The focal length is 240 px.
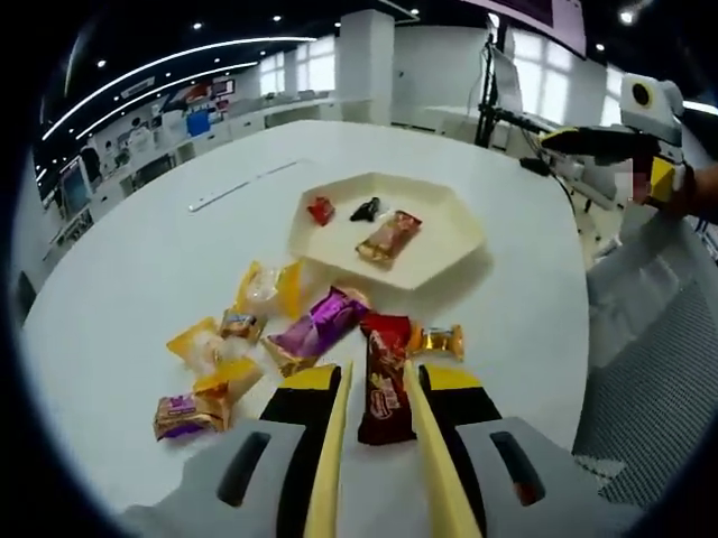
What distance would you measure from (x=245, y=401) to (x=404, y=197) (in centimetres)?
30.2

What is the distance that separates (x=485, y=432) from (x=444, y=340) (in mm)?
107

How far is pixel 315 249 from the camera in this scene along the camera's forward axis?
241 mm

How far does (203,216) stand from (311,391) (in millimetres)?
370

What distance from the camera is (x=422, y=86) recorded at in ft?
11.681

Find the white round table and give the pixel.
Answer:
[146,258]

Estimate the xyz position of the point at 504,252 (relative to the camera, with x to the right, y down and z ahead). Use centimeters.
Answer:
(15.0, -1.5, 25.0)

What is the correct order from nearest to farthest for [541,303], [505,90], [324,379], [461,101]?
[324,379]
[541,303]
[505,90]
[461,101]

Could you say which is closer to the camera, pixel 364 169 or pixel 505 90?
pixel 364 169

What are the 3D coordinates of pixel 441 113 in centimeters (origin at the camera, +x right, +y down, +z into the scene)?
(59.3, -139.0, 179.5)

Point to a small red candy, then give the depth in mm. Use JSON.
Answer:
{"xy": [321, 209], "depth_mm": 271}

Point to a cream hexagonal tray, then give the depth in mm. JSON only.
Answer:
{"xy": [449, 229], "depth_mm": 272}

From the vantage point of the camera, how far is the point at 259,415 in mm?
121

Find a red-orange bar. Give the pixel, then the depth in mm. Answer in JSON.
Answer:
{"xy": [388, 237], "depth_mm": 235}

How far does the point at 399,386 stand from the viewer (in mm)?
132

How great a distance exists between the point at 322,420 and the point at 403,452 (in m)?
0.085

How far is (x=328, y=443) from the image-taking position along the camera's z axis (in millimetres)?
53

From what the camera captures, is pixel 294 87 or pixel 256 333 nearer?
pixel 256 333

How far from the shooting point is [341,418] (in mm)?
67

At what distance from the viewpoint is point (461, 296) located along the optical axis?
0.203m

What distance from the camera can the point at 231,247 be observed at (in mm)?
250

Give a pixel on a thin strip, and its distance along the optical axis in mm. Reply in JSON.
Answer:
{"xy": [241, 185], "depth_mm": 391}

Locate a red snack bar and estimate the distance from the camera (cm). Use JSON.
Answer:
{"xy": [385, 388], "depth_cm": 13.1}
